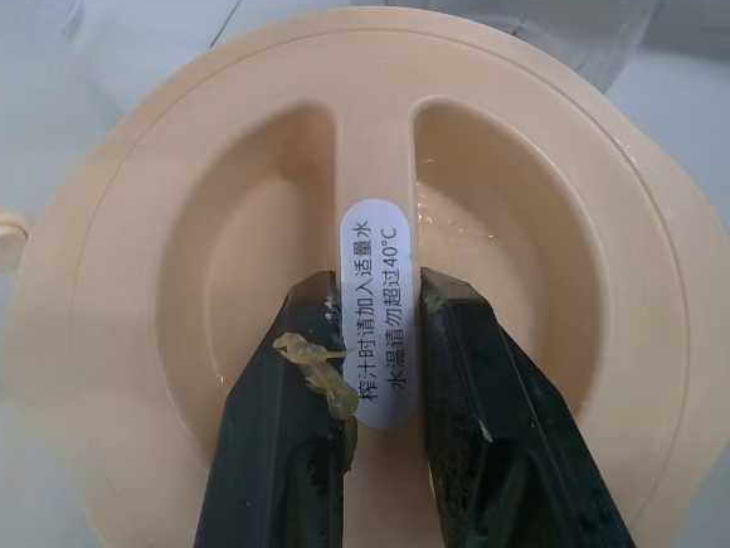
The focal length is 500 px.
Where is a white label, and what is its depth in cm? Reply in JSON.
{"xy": [379, 324], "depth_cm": 8.6}
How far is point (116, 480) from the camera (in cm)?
8.6
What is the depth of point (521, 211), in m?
0.113
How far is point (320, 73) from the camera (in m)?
0.112
